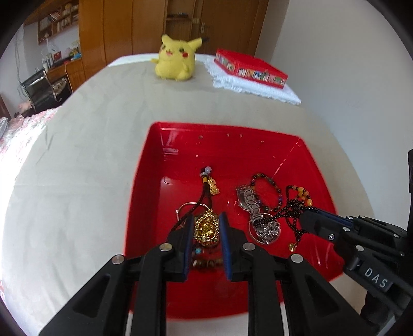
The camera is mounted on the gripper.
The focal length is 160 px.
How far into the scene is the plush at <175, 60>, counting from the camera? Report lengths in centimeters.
It's 37.2 cm away.

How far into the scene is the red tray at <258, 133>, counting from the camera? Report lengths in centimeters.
It's 23.4 cm away.

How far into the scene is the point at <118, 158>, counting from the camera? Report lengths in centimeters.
It's 24.1 cm away.

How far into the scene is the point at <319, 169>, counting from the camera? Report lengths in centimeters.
It's 19.8 cm away.

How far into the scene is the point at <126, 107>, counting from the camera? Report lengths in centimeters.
It's 32.6 cm away.

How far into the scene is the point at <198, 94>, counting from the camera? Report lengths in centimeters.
It's 39.6 cm away.

